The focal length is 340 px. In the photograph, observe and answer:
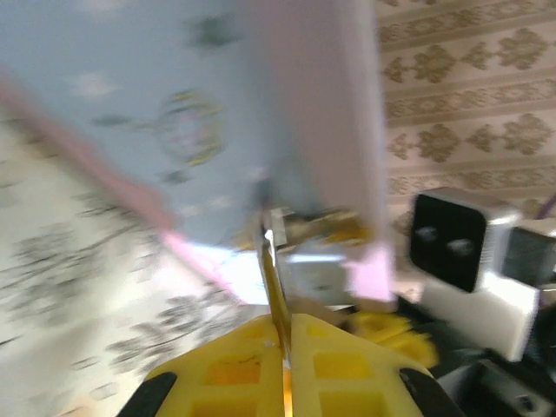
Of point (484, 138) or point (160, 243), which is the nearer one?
point (160, 243)

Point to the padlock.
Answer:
(333, 228)

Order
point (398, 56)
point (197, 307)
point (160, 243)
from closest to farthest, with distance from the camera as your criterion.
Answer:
point (160, 243) → point (197, 307) → point (398, 56)

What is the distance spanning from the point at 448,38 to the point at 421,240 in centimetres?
57.0

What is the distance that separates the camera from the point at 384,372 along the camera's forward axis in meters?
0.063

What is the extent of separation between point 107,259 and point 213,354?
49mm

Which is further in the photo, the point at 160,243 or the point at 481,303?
the point at 481,303

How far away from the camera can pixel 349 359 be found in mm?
71

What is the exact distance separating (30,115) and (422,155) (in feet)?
2.016

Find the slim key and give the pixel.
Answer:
(274, 273)

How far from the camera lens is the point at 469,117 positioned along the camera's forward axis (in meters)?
0.579

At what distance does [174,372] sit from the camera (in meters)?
0.064

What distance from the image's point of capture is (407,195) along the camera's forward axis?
611 millimetres

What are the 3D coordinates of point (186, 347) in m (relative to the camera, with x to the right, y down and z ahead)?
(-0.038, 0.055, 0.134)

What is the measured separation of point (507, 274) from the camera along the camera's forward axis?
0.484 feet

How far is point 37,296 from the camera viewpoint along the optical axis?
8.0 centimetres

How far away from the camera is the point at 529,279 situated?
146mm

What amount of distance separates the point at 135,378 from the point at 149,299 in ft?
0.081

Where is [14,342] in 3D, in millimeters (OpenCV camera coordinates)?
(-59, 30, 74)
